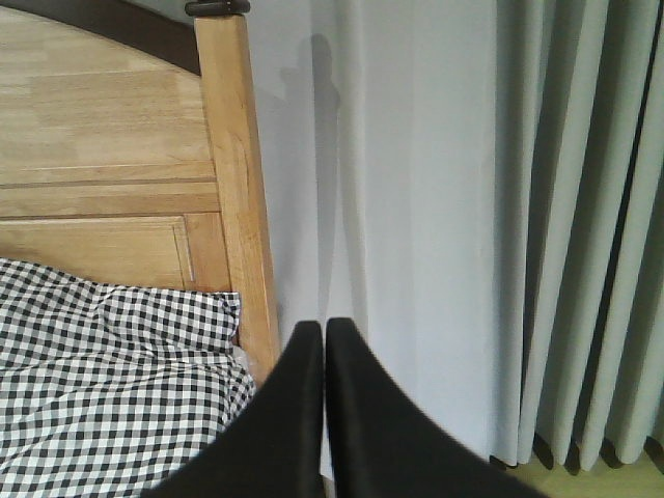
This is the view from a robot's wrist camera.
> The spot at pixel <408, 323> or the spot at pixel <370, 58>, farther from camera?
spot at pixel <408, 323>
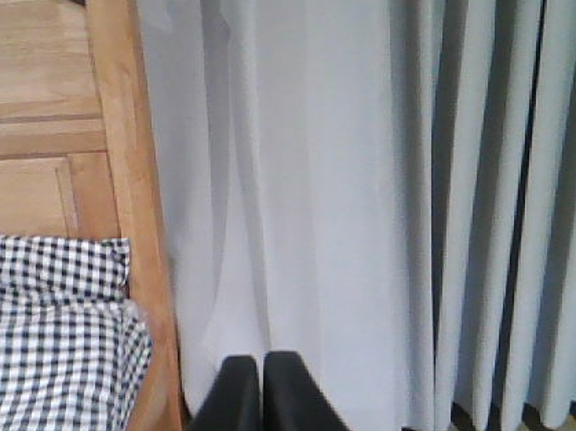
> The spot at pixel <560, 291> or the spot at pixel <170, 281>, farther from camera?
spot at pixel <560, 291>
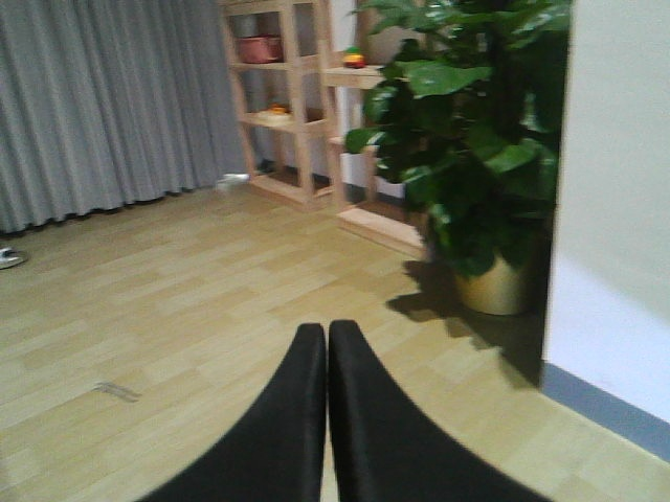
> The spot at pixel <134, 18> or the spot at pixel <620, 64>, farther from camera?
spot at pixel <134, 18>
